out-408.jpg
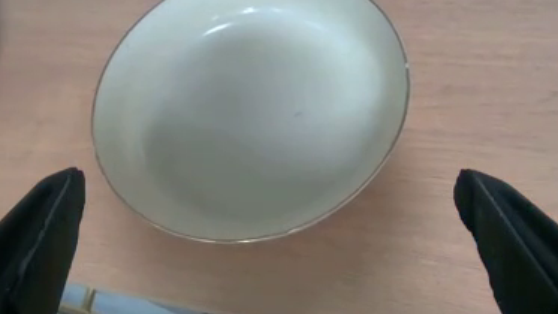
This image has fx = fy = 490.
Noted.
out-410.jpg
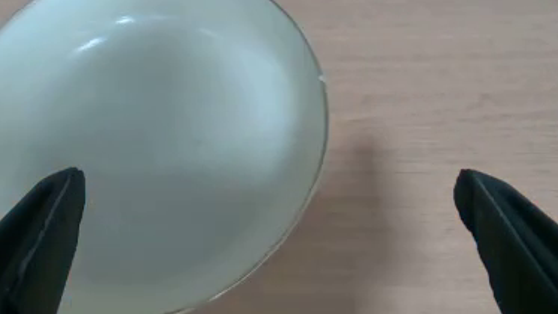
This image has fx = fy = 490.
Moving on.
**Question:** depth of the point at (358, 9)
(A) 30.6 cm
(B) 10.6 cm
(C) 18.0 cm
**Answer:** C

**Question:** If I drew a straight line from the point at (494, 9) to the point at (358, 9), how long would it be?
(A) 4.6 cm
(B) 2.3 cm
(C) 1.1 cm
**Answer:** A

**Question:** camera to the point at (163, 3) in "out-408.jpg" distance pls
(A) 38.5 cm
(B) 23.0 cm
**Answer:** B

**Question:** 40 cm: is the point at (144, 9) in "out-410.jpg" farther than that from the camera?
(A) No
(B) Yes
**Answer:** A

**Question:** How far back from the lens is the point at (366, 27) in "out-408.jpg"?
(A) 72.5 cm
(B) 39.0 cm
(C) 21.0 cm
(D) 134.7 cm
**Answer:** C

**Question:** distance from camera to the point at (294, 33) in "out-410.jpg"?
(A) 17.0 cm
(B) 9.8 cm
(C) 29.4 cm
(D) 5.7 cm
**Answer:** A

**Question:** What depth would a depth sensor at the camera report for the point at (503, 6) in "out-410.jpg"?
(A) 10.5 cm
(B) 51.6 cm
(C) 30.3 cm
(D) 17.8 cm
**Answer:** D

